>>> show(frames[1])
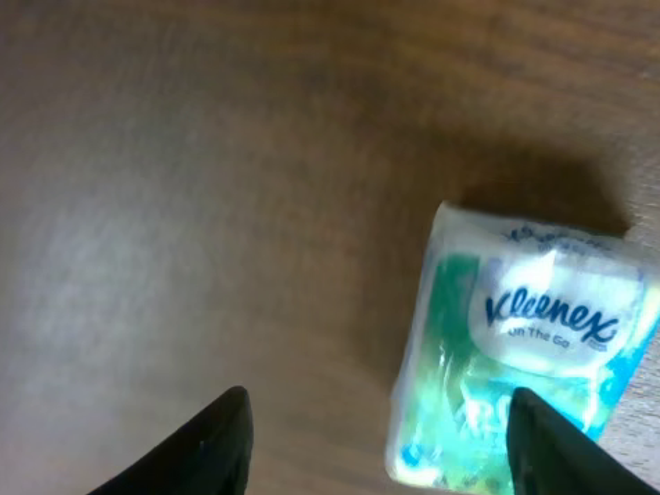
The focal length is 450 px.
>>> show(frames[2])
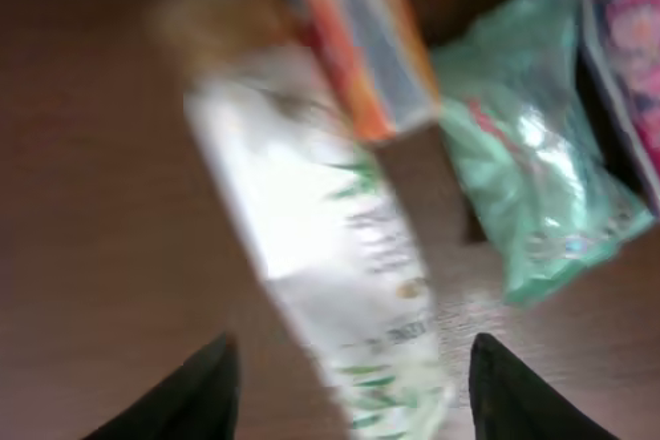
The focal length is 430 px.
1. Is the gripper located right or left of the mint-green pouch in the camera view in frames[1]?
left
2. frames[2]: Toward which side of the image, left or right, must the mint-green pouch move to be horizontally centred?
left
